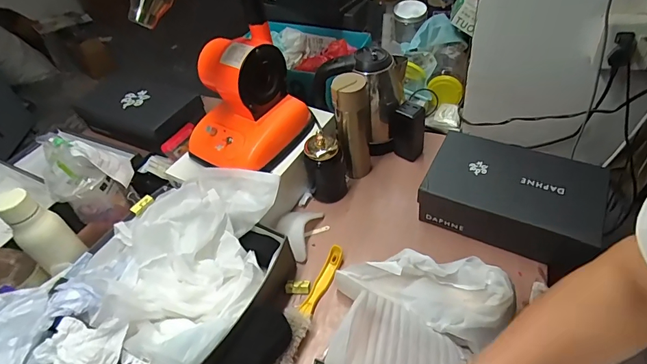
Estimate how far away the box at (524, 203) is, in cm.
74.8
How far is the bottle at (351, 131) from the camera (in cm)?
83.5
